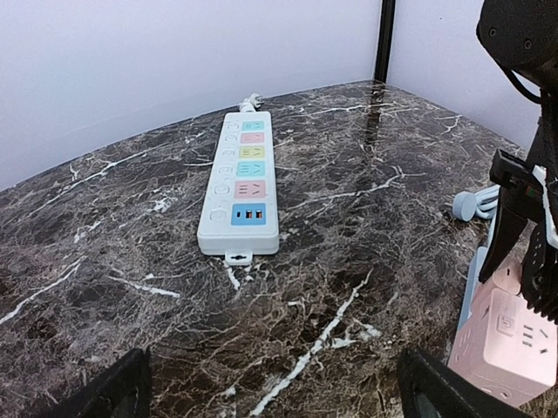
1. If I want to set a napkin beside the white power strip on the side away from the pink plug, which side of the white power strip is that in the image, right or left?
left
2. If a gradient fades the image to black at its bottom edge, which of the white power strip or the pink plug would be dimmed more?
the pink plug
3. If a robot mixed up left and right and fetched what it thought was the right one of the white power strip and the pink plug in this image, which would it bring, the pink plug or the white power strip?
the white power strip
4. Suppose the gripper picks items starting from the bottom of the frame and working up. Which of the pink plug or the white power strip does it pick second?
the white power strip
